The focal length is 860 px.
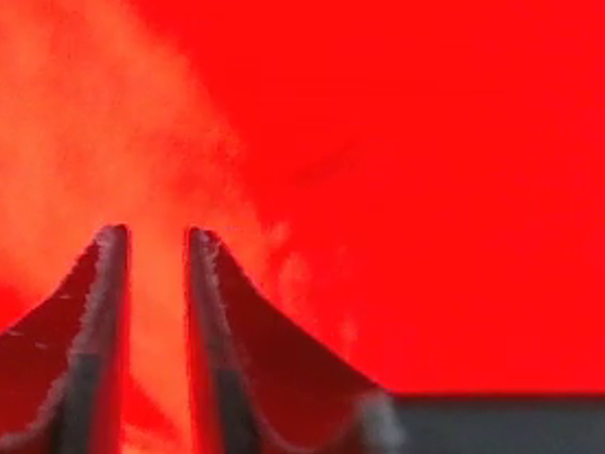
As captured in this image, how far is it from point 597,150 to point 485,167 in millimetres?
22

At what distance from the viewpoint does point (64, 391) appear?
79 millimetres

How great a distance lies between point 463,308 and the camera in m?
0.210

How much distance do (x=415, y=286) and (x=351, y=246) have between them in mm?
18

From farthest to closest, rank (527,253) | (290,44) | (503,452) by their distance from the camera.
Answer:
(527,253), (290,44), (503,452)

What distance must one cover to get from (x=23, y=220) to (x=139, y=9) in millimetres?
61

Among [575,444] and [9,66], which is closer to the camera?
[575,444]

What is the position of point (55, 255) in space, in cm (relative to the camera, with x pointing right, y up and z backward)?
(-6.0, -0.7, -20.6)

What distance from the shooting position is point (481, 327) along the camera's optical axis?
21.2 cm

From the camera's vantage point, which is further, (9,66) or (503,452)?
(9,66)

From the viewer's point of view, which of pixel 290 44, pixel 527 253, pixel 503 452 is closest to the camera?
pixel 503 452

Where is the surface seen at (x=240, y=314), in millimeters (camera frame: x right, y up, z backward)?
(-8, -10, -104)

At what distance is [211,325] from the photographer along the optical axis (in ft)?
0.331

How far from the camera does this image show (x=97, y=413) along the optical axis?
7.3 cm

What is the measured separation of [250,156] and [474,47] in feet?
0.172

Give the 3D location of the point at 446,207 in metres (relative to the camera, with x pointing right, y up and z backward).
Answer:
(0.031, 0.005, -0.197)

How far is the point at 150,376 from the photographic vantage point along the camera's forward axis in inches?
8.80

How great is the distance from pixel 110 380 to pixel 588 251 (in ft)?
0.468

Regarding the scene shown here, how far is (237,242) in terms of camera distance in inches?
7.98

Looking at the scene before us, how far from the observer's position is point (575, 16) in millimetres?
175

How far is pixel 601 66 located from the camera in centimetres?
18.0

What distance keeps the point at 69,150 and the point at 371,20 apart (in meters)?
0.074
